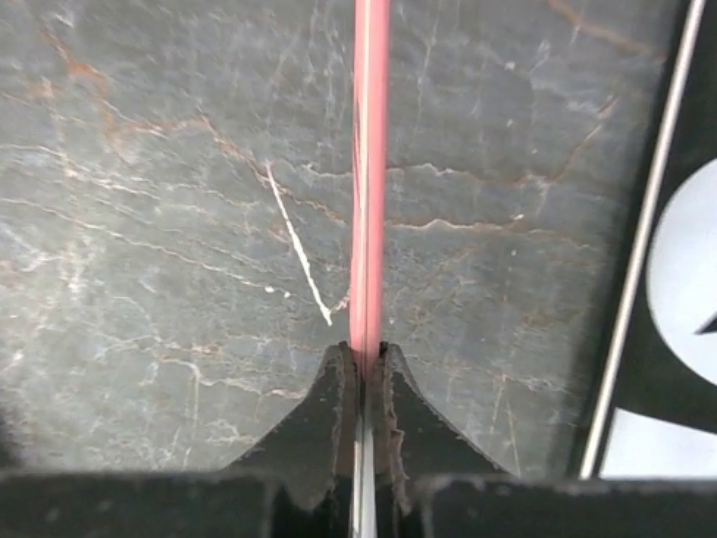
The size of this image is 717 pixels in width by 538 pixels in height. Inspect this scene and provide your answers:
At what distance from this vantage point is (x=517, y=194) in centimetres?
25.3

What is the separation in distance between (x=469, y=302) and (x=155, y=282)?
4.97 inches

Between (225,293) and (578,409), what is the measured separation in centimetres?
15.3

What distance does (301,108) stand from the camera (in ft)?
0.816

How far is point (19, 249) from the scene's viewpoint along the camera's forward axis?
25.3 centimetres

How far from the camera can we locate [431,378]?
0.260 metres

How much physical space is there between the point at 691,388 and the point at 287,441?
182 millimetres

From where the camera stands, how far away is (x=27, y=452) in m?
0.261

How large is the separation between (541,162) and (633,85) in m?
0.047

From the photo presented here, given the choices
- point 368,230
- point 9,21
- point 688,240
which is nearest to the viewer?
point 368,230

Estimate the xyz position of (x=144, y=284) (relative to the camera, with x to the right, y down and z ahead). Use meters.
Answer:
(-0.085, 0.006, 0.255)

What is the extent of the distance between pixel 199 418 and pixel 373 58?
18.3 centimetres

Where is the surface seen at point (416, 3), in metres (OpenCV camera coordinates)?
(0.022, -0.101, 0.245)

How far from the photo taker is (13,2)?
0.244 metres

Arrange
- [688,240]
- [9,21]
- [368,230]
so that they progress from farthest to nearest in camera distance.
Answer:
[9,21] → [688,240] → [368,230]

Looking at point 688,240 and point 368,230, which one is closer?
point 368,230

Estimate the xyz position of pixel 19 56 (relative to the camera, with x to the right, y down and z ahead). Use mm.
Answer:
(-129, -81, 246)

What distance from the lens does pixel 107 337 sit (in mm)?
257

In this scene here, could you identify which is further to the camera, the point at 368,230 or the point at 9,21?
the point at 9,21

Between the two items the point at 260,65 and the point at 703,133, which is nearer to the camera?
the point at 703,133

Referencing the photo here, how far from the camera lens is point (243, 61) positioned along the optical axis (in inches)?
9.71

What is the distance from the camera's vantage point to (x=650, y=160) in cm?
24.8

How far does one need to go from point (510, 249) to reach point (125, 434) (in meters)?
0.174
